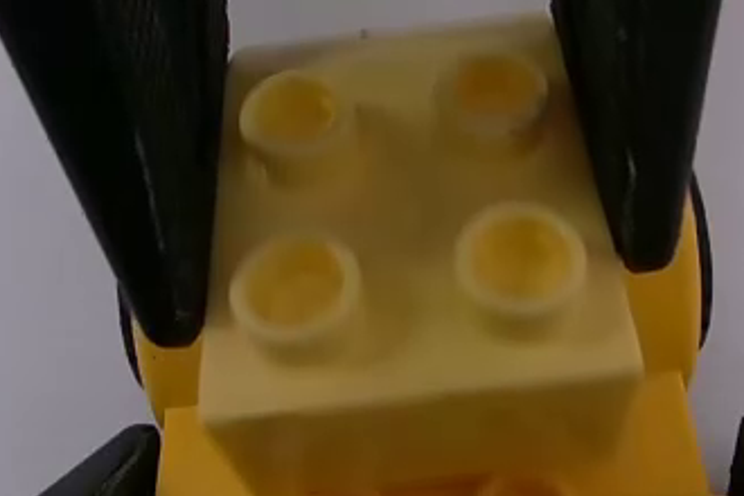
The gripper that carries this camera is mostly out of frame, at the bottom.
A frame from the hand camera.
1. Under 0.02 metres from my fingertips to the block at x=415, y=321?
No.
